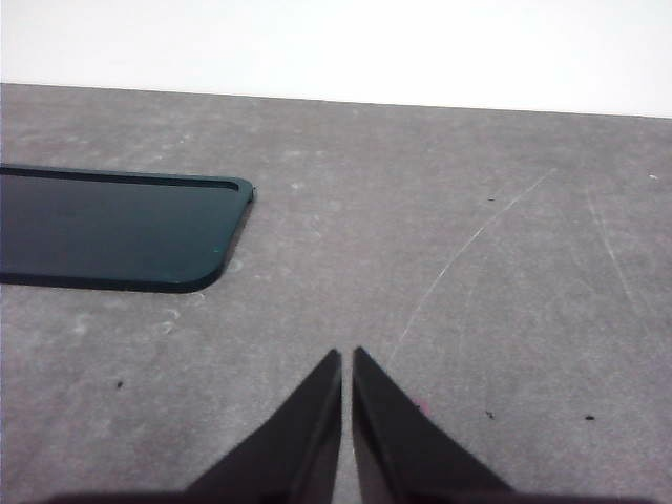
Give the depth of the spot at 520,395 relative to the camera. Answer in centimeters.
The camera is 25.8 cm from the spot at 520,395.
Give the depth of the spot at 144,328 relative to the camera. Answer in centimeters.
The camera is 28.8 cm from the spot at 144,328.
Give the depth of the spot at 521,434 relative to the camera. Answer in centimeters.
The camera is 23.8 cm from the spot at 521,434.
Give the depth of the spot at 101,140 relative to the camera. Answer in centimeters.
The camera is 52.4 cm from the spot at 101,140.
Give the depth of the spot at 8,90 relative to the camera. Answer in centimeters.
The camera is 65.5 cm from the spot at 8,90.
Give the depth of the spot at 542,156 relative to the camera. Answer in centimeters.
The camera is 54.7 cm from the spot at 542,156.
